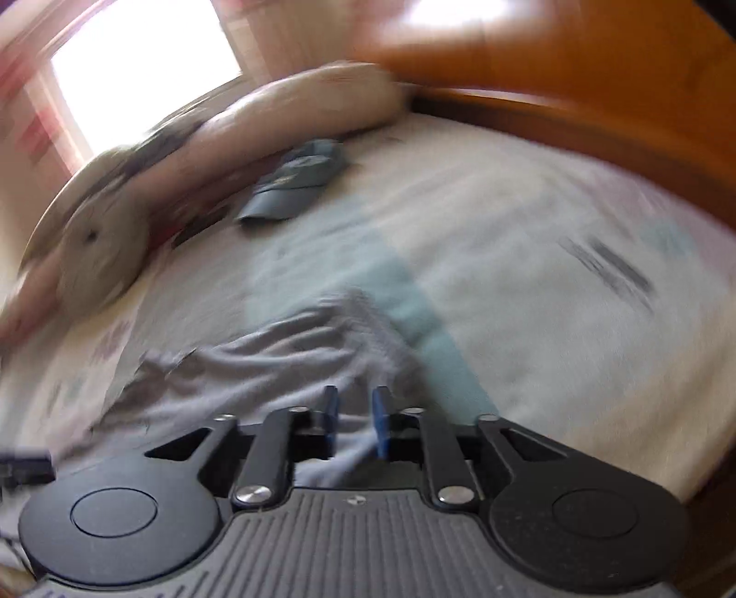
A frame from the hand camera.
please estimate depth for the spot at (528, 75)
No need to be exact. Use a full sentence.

The camera is separated from the spot at (528, 75) by 397 millimetres.

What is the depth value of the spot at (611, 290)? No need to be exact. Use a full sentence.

In this image, the depth of the spot at (611, 290) is roughly 188 millimetres.

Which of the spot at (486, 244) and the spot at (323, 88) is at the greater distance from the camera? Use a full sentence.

Between the spot at (486, 244) and the spot at (323, 88), the greater distance from the camera belongs to the spot at (323, 88).

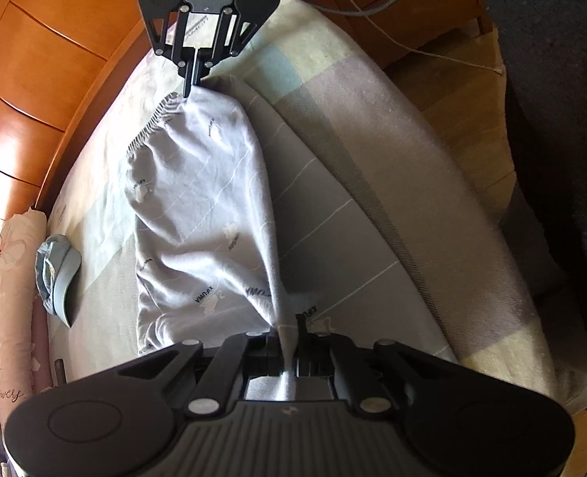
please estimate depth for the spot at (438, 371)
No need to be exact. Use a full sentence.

The camera is separated from the spot at (438, 371) by 70 millimetres.

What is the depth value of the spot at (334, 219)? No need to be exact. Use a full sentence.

In this image, the depth of the spot at (334, 219) is roughly 185 millimetres.

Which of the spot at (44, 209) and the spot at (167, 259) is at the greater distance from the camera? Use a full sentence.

Between the spot at (44, 209) and the spot at (167, 259), the greater distance from the camera belongs to the spot at (44, 209).

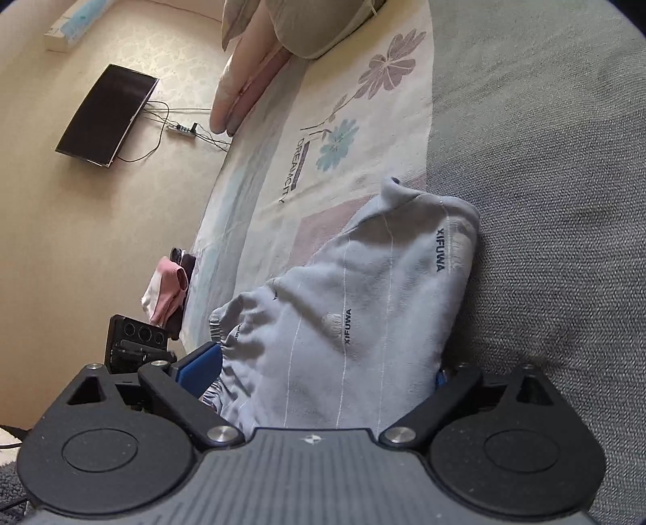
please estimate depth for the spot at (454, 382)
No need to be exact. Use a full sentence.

The camera is separated from the spot at (454, 382) by 78 millimetres.

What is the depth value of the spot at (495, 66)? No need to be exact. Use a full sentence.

In this image, the depth of the spot at (495, 66) is roughly 128 millimetres.

